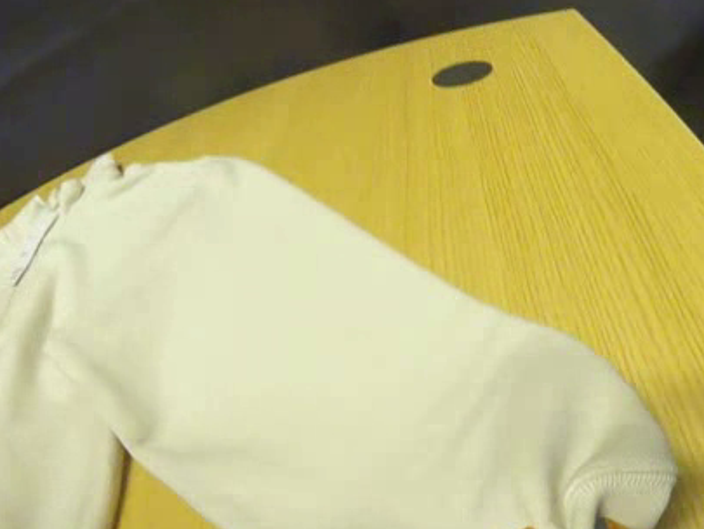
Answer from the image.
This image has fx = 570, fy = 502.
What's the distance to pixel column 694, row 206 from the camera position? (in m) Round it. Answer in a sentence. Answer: In camera coordinates, pixel column 694, row 206 has a depth of 0.25 meters.
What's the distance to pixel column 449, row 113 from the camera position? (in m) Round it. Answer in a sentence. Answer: In camera coordinates, pixel column 449, row 113 has a depth of 0.43 meters.
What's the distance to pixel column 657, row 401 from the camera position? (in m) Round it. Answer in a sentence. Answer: In camera coordinates, pixel column 657, row 401 has a depth of 0.18 meters.
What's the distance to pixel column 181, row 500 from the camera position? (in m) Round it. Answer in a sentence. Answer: In camera coordinates, pixel column 181, row 500 has a depth of 0.25 meters.
